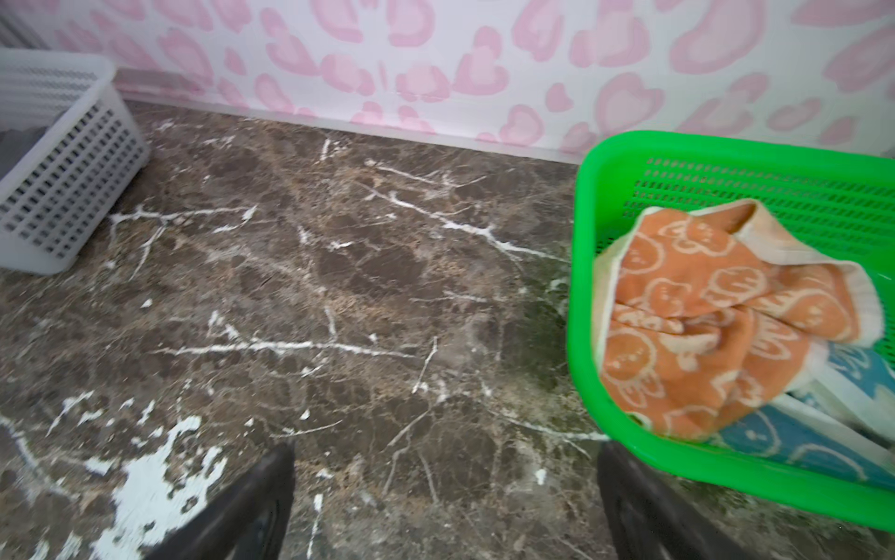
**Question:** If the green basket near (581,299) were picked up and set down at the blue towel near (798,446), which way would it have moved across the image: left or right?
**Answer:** right

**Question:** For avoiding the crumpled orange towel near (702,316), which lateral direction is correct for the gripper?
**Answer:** left

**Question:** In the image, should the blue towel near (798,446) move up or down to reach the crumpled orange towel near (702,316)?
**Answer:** up

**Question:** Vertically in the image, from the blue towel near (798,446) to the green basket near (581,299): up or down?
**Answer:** up

